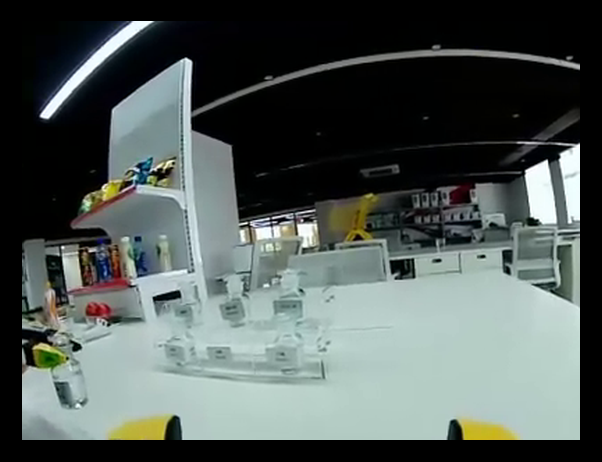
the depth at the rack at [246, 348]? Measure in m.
0.43 meters
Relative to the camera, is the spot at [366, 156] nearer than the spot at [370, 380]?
no
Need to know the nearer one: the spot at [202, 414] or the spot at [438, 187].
the spot at [202, 414]
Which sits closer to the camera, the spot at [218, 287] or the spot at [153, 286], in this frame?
the spot at [153, 286]
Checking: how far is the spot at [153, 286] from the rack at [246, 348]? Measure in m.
0.82 meters
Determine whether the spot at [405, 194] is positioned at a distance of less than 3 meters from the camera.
no
